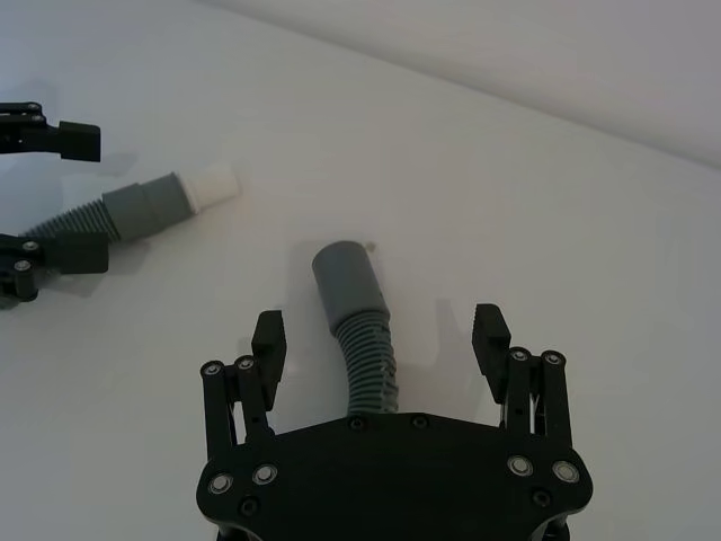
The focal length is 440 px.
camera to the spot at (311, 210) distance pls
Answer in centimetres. about 22.4 centimetres
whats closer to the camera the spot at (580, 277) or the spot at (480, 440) the spot at (480, 440)
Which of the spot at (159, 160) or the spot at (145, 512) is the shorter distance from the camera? the spot at (145, 512)
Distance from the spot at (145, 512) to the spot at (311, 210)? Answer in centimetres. about 14.4 centimetres
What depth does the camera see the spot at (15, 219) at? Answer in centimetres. about 21.9 centimetres
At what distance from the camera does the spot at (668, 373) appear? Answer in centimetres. about 18.6 centimetres
